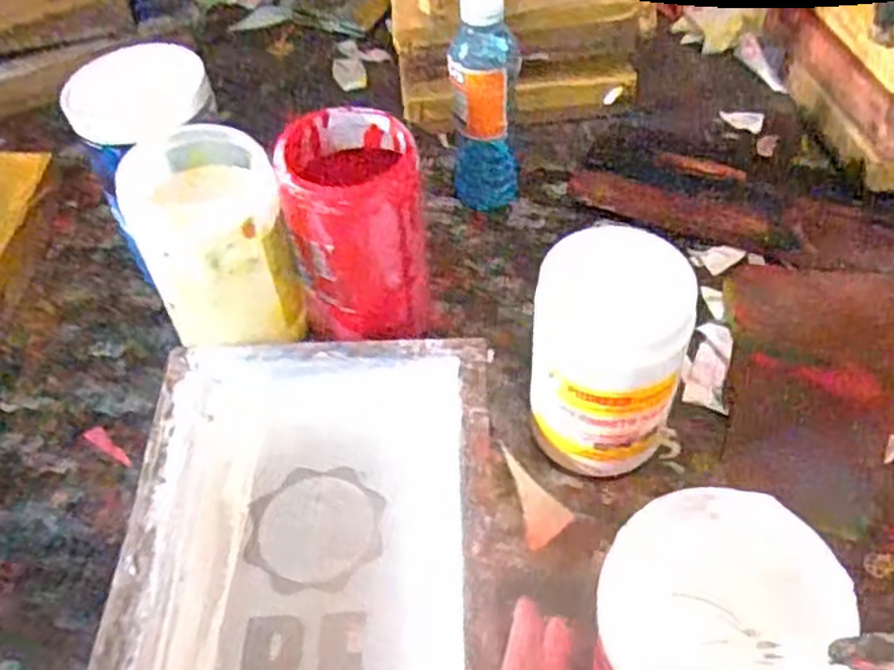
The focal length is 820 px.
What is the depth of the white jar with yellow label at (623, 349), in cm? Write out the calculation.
Edges: (631, 226), (576, 473)
Real span: about 16.2 cm
Apparent span = sqrt((631 - 576)^2 + (473 - 226)^2) = 253 px
Distance from the camera = focal length * real span / apparent span = 820 * 16.2 / 253 = 52.5 cm
